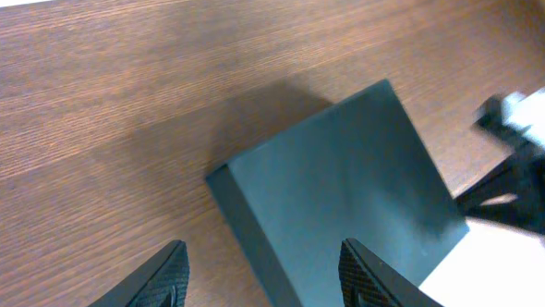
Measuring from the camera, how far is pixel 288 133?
0.824 ft

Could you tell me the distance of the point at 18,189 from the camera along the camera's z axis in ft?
0.773

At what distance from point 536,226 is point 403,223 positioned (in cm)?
11.7

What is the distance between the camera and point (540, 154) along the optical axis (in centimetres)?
26.2

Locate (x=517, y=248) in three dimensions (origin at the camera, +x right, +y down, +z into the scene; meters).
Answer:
(0.384, 0.148, 0.476)

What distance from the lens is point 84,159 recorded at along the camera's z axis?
0.850 feet

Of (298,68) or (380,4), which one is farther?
(380,4)

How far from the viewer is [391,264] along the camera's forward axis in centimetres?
26.4

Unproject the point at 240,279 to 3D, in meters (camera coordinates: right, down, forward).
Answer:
(-0.031, 0.122, 0.291)

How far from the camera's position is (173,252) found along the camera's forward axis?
8.2cm

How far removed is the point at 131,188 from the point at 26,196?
0.079 metres

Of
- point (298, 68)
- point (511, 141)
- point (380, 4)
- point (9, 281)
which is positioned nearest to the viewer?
point (9, 281)

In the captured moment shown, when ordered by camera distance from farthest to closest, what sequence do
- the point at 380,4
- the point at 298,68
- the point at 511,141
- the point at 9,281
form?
1. the point at 380,4
2. the point at 298,68
3. the point at 511,141
4. the point at 9,281

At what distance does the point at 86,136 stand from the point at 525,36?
83.8 centimetres

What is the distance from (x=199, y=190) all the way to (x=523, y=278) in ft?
1.671

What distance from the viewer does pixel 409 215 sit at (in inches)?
11.23

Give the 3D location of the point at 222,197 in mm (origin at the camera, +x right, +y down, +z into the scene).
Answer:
(-47, 41, 278)

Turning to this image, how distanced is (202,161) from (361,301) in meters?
0.243

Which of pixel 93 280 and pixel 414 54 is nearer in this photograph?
pixel 93 280

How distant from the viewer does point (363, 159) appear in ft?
0.909

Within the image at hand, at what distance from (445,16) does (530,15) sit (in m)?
0.309

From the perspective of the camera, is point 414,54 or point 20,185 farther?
point 414,54

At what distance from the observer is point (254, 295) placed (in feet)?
0.964
